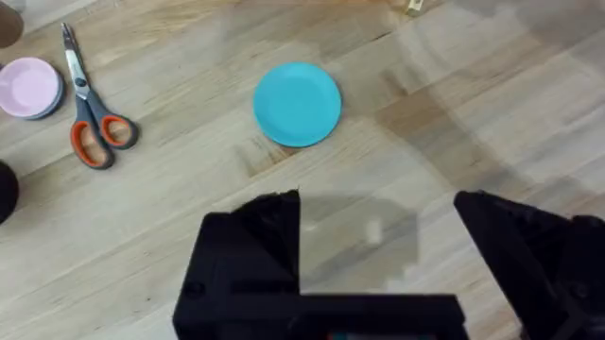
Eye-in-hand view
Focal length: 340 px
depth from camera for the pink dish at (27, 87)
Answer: Roughly 448 mm.
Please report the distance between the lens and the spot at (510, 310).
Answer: Roughly 424 mm.
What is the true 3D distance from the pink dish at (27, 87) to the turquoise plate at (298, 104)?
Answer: Roughly 353 mm.
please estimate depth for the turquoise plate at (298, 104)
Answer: Roughly 455 mm.
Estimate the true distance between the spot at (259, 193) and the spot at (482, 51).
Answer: Roughly 361 mm.
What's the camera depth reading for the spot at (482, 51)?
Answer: Roughly 473 mm.
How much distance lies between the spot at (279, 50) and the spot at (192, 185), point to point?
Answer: Roughly 216 mm.
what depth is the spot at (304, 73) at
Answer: Roughly 459 mm.
